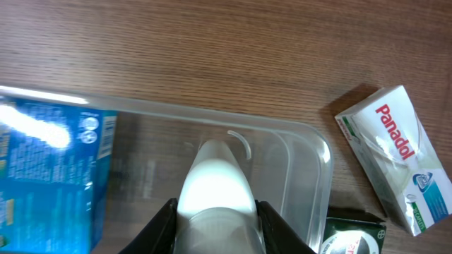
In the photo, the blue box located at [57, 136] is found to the left of the gripper.
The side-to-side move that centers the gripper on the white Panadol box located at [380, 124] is five inches to the right.
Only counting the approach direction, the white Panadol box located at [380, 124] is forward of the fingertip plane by four inches.
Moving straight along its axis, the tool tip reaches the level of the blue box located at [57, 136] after three inches.
